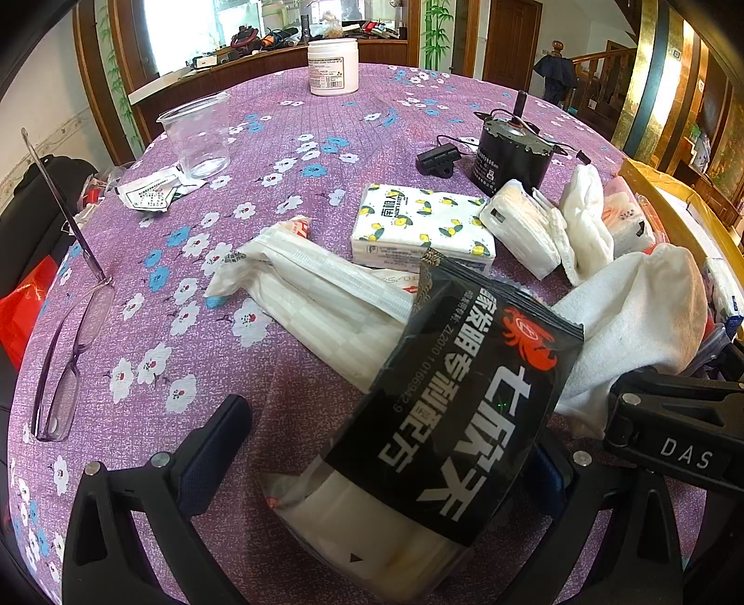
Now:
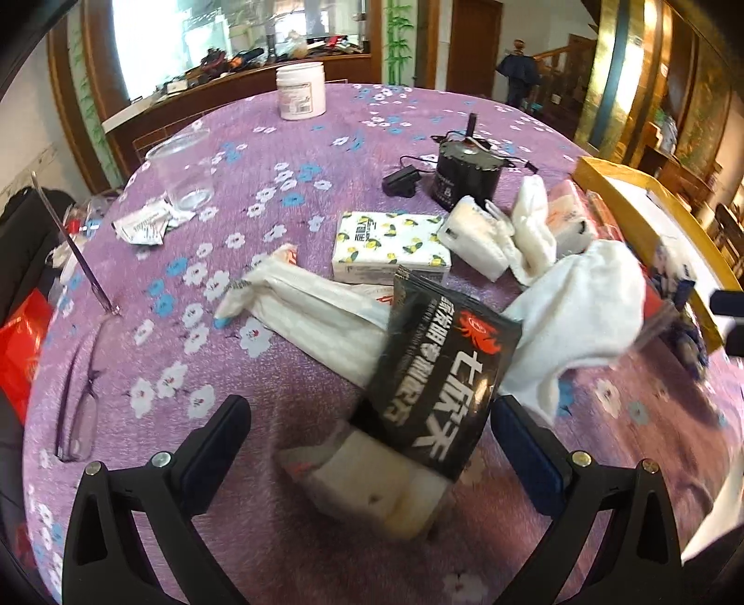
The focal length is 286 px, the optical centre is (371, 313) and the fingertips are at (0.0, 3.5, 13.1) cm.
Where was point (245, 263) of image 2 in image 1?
[252, 236]
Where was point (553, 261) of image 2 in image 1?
[610, 263]
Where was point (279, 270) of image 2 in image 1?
[281, 241]
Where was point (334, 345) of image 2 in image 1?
[344, 342]
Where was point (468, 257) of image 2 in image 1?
[515, 247]
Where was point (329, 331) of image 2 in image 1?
[339, 324]
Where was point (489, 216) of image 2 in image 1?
[538, 205]
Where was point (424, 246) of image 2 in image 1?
[465, 229]
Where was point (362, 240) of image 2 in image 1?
[390, 216]
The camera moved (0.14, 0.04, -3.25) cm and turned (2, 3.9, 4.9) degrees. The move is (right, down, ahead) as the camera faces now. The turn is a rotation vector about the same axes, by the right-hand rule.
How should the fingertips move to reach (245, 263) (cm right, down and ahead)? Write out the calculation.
In image 1: (252, 236)
Lens distortion: small
Without the rotation = (252, 236) rotated by (-2, -3.9, -4.9) degrees = (224, 256)
Parallax in x = 224 - 245 = -21 px
Pixels from centre = 224 - 371 = -147 px
Depth = (focal length * move right - pixels from centre * move ahead) / parallax = (286 * 0.14 - (-147) * (-3.25)) / (-21) = (40.04 - 477.75) / (-21) = -437.71 / (-21) = 20.8 cm
Right of the camera: about -9.9 cm
Down from the camera: about -3.9 cm
Offset = (right, down, depth) - fingertips = (-9.9, -3.9, 20.8) - (0.0, 3.5, 13.1) = (-9.9, -7.4, 7.7) cm
If I closed now, would that point be between the fingertips? no
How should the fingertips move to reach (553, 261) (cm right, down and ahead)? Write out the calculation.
In image 1: (610, 263)
Lens distortion: too large to triangulate
Estimated depth: about 15.0 cm
Right of the camera: about 11.4 cm
Down from the camera: about -3.2 cm
Offset = (right, down, depth) - fingertips = (11.4, -3.2, 15.0) - (0.0, 3.5, 13.1) = (11.4, -6.7, 1.9) cm
If I closed now, would that point be between the fingertips? no
